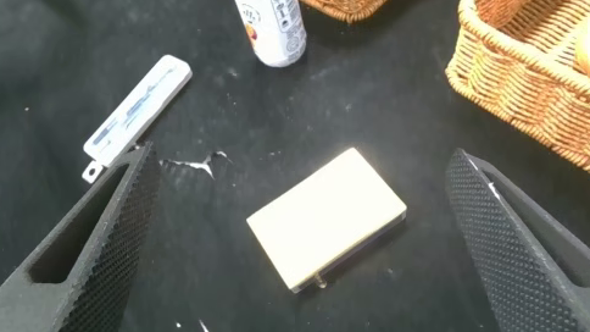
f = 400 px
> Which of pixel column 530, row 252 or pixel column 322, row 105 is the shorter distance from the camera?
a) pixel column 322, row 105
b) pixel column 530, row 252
b
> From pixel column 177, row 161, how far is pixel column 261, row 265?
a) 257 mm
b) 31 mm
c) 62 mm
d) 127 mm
d
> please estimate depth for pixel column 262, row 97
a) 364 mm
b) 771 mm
a
